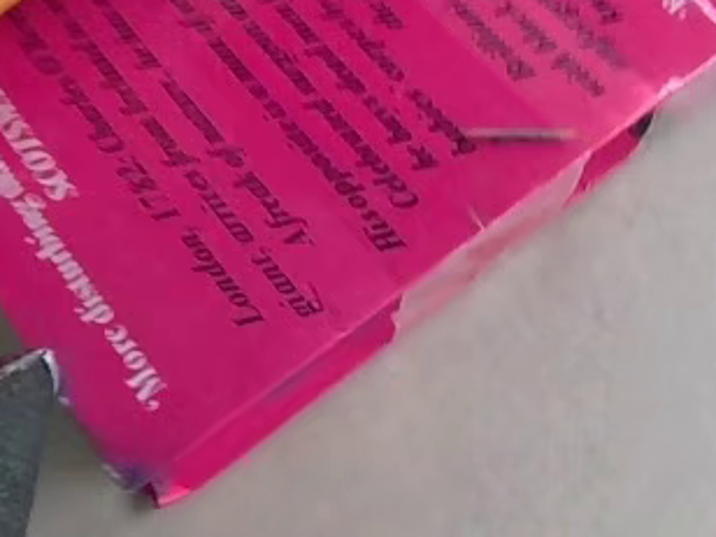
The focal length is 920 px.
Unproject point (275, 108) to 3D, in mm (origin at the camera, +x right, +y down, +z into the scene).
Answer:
(-15, -30, 169)

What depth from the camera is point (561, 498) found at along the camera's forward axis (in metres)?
0.166

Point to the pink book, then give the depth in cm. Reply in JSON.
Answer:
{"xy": [459, 66], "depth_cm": 17.0}

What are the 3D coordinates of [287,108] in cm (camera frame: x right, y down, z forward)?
(-1.3, -3.0, 16.9)

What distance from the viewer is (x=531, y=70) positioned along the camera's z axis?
0.169 meters

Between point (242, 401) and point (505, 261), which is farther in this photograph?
point (505, 261)

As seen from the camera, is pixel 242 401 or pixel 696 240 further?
pixel 696 240

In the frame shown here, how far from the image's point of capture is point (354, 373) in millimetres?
176

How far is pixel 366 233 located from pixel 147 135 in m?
0.044

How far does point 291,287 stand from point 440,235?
1.06 inches

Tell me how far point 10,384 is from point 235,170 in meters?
0.080

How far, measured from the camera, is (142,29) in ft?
0.574

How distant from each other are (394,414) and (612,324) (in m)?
0.045

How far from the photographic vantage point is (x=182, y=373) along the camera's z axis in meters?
0.150

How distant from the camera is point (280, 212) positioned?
161 mm

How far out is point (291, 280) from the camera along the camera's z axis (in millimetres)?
156

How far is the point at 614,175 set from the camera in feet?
0.626
